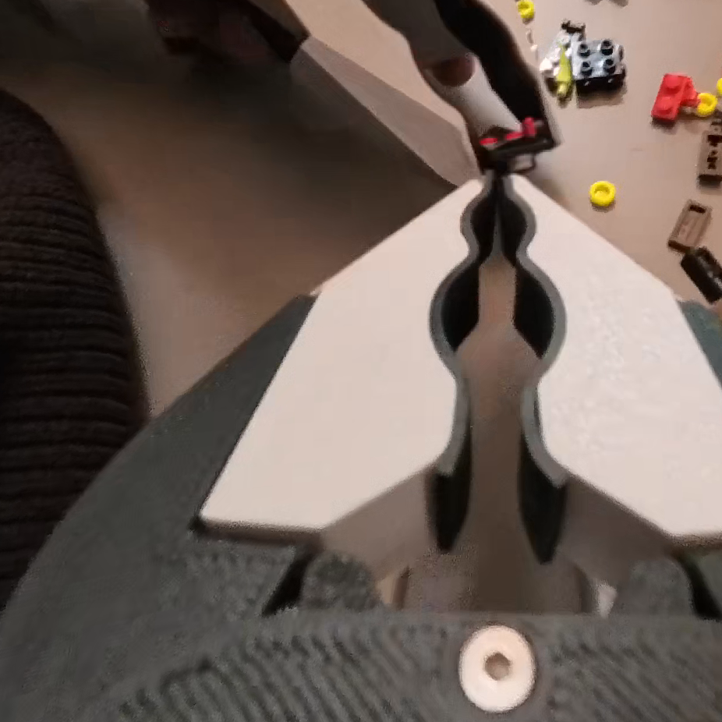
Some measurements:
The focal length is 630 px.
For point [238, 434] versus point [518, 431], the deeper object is point [518, 431].
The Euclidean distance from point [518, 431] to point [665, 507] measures 4.4 inches.
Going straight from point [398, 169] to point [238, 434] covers 5.9 inches.
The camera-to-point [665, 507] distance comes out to 2.6 inches.
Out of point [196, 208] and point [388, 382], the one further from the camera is point [196, 208].
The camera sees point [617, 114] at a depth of 7.4 inches.
